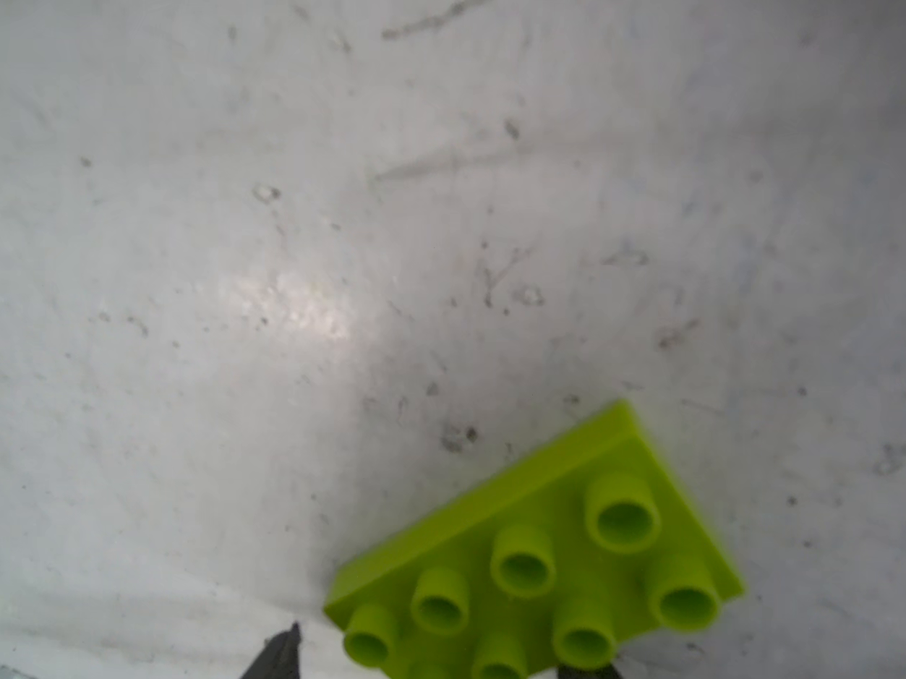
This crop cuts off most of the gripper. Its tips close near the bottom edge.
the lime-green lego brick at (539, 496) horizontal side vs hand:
right
